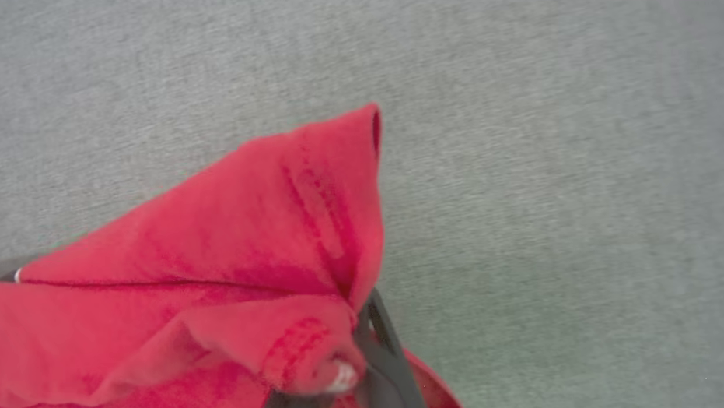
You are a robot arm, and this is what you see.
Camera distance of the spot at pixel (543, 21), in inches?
Around 7.4 in.
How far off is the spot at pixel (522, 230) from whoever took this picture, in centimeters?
Around 16.5 cm.
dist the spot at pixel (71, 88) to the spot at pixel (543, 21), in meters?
Around 0.235 m.
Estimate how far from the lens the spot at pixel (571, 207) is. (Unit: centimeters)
Around 16.6 cm.
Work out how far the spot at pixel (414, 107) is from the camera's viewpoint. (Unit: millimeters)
Around 179 mm.
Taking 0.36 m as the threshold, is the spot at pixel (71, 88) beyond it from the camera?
No.
